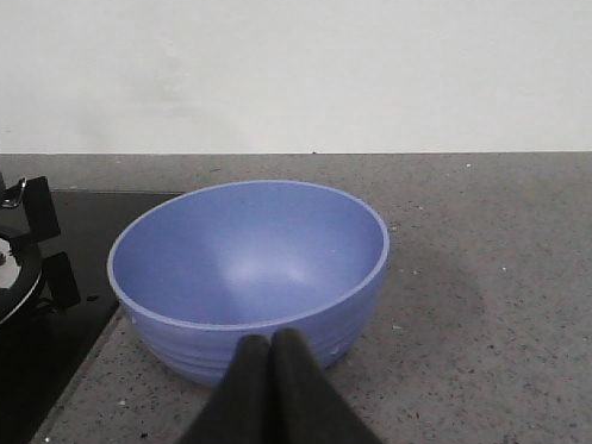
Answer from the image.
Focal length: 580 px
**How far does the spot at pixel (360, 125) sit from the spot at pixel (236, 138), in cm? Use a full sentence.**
The distance separating the spot at pixel (236, 138) and the spot at pixel (360, 125) is roughly 13.0 cm.

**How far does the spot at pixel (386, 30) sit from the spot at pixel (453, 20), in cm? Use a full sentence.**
The distance separating the spot at pixel (453, 20) and the spot at pixel (386, 30) is roughly 5.8 cm.

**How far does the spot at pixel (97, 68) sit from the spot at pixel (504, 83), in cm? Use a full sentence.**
The distance separating the spot at pixel (504, 83) and the spot at pixel (97, 68) is roughly 39.8 cm.

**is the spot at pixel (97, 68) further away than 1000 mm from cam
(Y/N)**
N

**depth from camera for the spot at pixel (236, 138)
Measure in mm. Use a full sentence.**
The camera sees the spot at pixel (236, 138) at a depth of 611 mm.

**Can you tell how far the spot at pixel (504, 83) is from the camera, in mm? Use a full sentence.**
From the viewpoint of this photo, the spot at pixel (504, 83) is 550 mm away.

